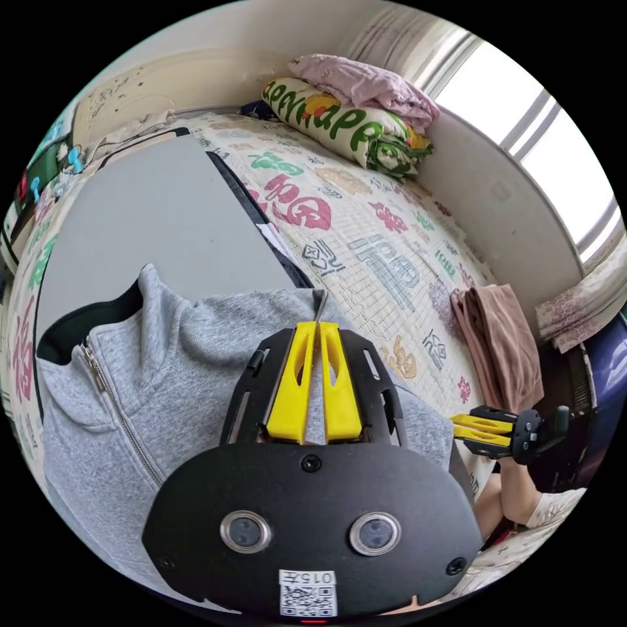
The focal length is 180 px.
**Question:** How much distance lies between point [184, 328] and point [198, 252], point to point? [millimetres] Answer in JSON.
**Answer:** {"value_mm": 109}

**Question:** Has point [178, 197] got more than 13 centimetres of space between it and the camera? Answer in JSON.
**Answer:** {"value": true}

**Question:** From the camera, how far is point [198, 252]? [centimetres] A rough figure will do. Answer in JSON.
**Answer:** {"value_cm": 19}

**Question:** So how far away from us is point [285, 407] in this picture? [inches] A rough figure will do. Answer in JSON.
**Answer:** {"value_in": 3}

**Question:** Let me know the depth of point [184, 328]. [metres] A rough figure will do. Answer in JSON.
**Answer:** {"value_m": 0.14}

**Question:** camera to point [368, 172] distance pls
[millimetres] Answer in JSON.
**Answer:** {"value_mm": 589}

